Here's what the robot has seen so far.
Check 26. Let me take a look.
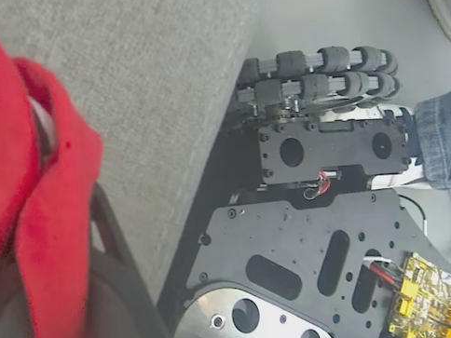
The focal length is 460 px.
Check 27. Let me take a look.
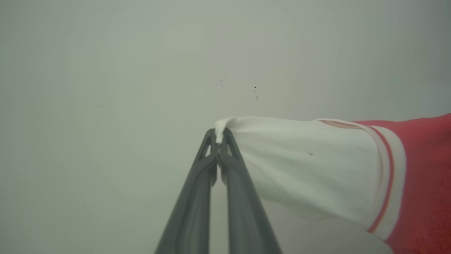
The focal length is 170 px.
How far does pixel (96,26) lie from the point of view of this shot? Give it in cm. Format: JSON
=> {"value_cm": 37.2}
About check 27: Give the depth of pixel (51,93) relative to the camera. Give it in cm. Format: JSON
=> {"value_cm": 36.9}
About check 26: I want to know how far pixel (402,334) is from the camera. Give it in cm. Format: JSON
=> {"value_cm": 50.9}
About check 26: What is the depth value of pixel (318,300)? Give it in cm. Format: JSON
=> {"value_cm": 46.1}
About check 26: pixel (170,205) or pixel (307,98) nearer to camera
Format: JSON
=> {"value": "pixel (170,205)"}
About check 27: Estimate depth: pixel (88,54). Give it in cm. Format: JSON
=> {"value_cm": 37.0}
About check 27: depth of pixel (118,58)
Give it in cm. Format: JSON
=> {"value_cm": 38.1}
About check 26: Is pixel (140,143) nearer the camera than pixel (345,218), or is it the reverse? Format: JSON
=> {"value": "pixel (140,143)"}
